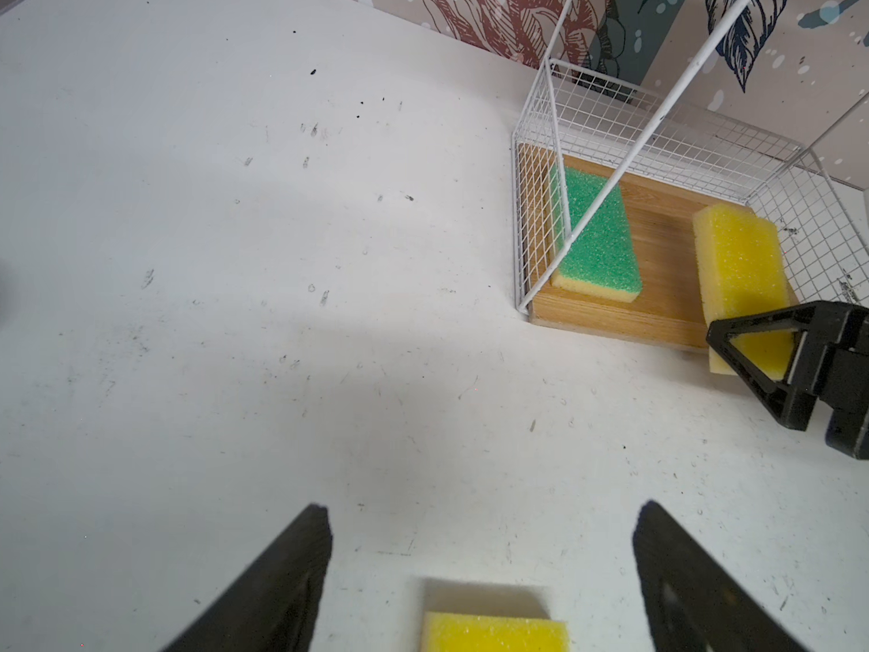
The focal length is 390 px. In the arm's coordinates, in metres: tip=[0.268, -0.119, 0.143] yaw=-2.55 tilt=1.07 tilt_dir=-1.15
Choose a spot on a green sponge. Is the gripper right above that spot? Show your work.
Green sponge: at (599, 271)
Where the gripper would land: (399, 548)
Offset right in the image ≈ 0.127 m
Offset up in the image ≈ 0.166 m
Image right, in the arm's axes = (cos(yaw), sin(yaw)) = (cos(-2.55), sin(-2.55)) = (-0.830, -0.558)
Image up, in the arm's axes = (-sin(yaw), cos(yaw)) = (0.558, -0.830)
Move = offset right · image right + offset up · image up = 0.127 · (-0.830, -0.558) + 0.166 · (0.558, -0.830) = (-0.013, -0.209) m
Goal = tip + move = (0.268, -0.119) + (-0.013, -0.209) = (0.255, -0.328) m
Distance to move = √((-0.013)² + (-0.209)²) = 0.209 m
Lined up (within 0.02 m)? 0.209 ≥ 0.02, so no
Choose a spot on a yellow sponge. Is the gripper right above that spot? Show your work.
Yellow sponge: at (741, 275)
Where the gripper would land: (399, 548)
Offset right in the image ≈ 0.217 m
Offset up in the image ≈ 0.154 m
Image right, in the arm's axes = (cos(yaw), sin(yaw)) = (cos(-2.55), sin(-2.55)) = (-0.830, -0.558)
Image up, in the arm's axes = (-sin(yaw), cos(yaw)) = (0.558, -0.830)
Move = offset right · image right + offset up · image up = 0.217 · (-0.830, -0.558) + 0.154 · (0.558, -0.830) = (-0.094, -0.249) m
Goal = tip + move = (0.268, -0.119) + (-0.094, -0.249) = (0.174, -0.368) m
Distance to move = √((-0.094)² + (-0.249)²) = 0.266 m
Lined up (within 0.02 m)? 0.266 ≥ 0.02, so no
